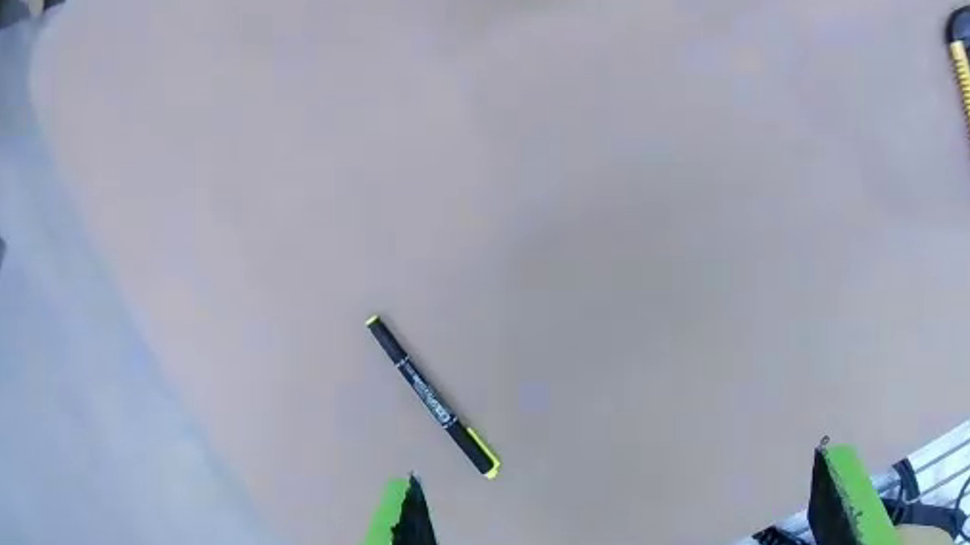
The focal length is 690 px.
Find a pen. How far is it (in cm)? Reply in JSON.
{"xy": [431, 396], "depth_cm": 44.1}
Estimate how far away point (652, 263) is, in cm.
41.7
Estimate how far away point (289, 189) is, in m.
0.423
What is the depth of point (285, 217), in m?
0.428
